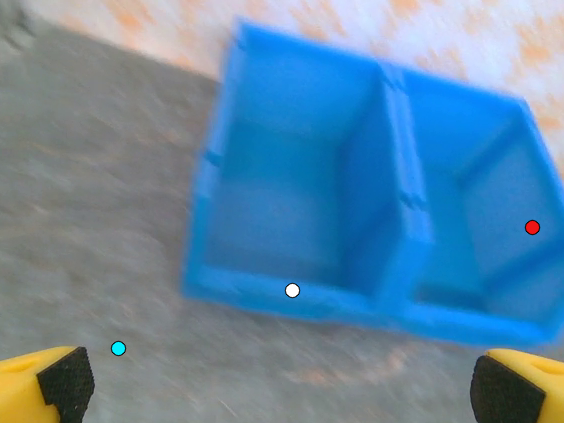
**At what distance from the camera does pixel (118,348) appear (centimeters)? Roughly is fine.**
28

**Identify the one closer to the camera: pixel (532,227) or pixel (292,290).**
pixel (292,290)

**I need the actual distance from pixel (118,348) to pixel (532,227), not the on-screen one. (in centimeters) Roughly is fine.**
37

